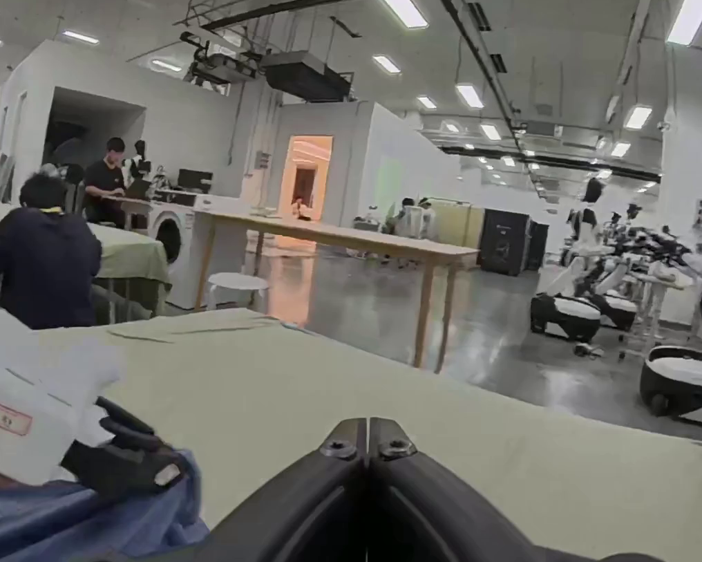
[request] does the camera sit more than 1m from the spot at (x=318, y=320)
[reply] Yep.
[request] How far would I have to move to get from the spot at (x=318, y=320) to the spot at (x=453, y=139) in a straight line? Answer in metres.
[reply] 6.54m.
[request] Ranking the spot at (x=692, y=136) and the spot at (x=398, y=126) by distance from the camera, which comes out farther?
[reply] The spot at (x=398, y=126).
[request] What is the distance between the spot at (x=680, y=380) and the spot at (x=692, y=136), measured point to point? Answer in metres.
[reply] 4.50m.
